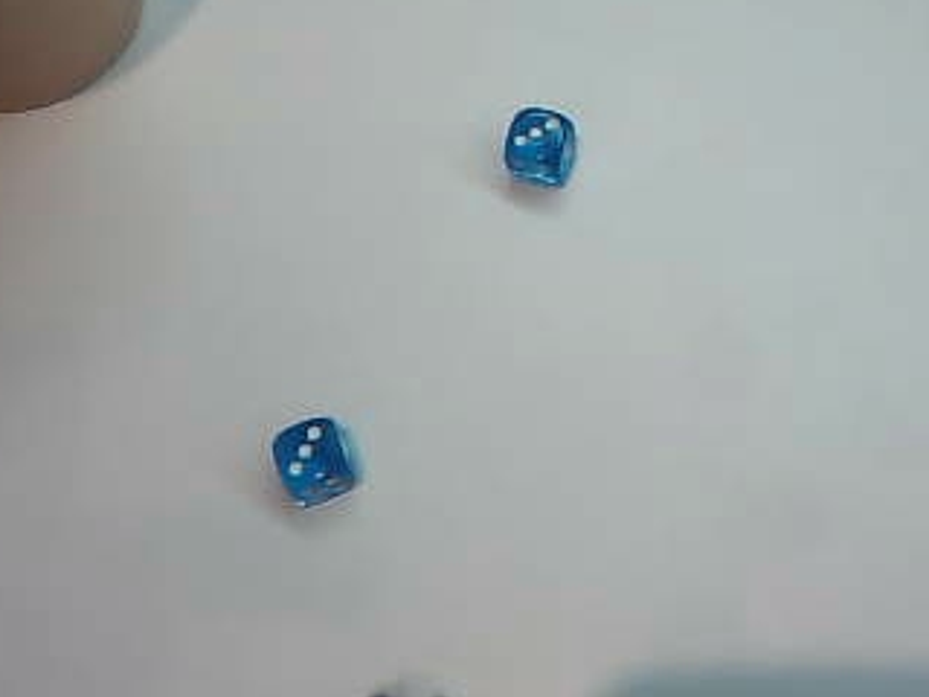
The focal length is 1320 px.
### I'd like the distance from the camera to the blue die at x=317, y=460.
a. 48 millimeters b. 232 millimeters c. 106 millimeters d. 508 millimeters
b

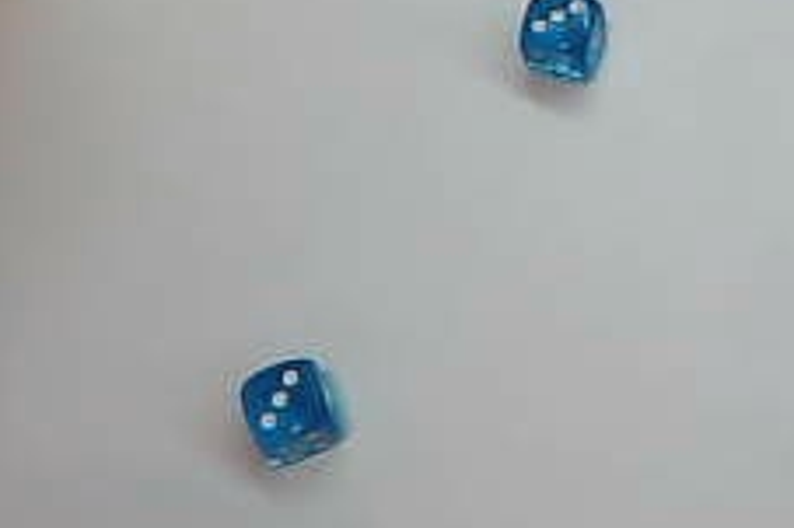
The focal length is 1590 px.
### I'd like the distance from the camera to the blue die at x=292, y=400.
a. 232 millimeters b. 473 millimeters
a

